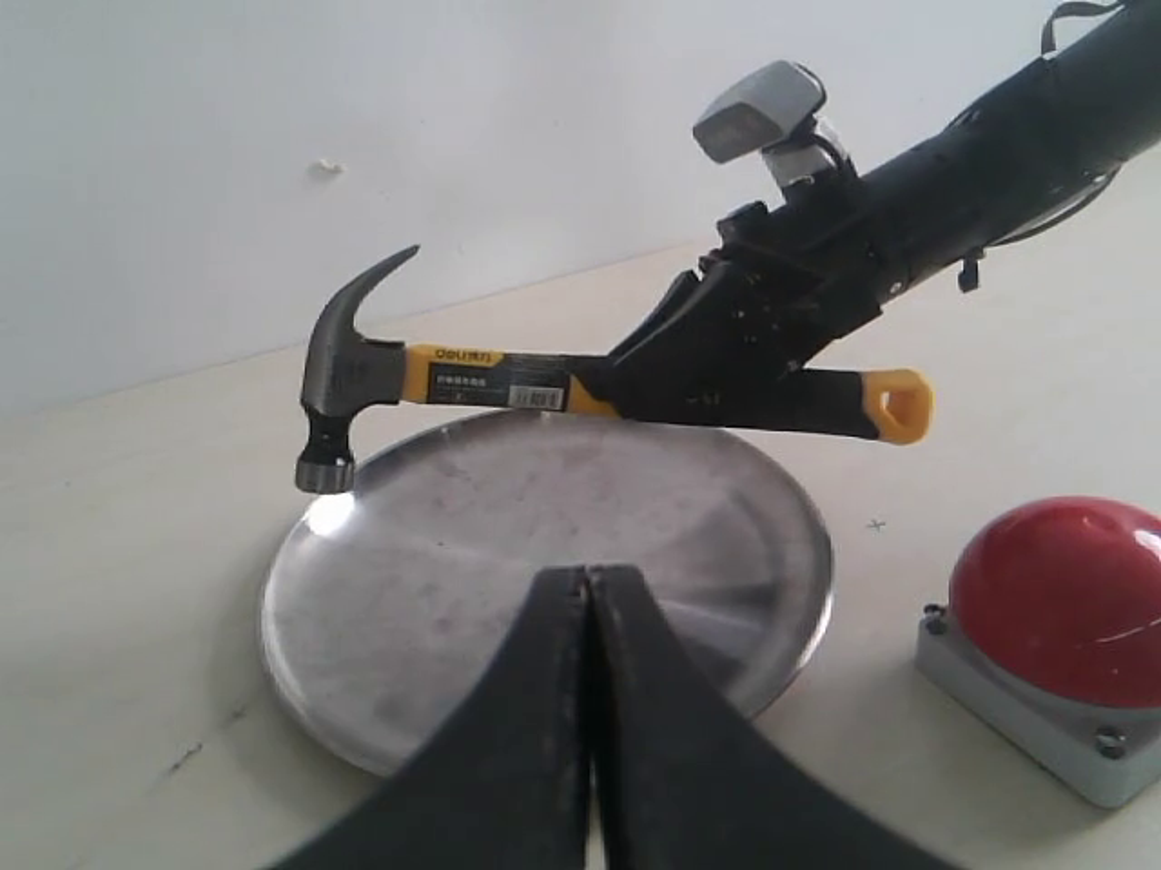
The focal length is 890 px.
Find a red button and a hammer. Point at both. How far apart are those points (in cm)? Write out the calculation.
Red button: pixel (1058, 584), depth ≈ 29.4 cm
Hammer: pixel (356, 372), depth ≈ 36.1 cm
Difference in the image plane ≈ 25.6 cm
Depth difference = 36.1 - 29.4 = 6.7 cm
Distance = √(difference in the image plane² + depth difference²) = √(25.6² + 6.7²) = 26.5 cm
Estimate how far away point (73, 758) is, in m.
0.353
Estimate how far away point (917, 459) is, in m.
0.475
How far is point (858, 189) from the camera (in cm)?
34.4
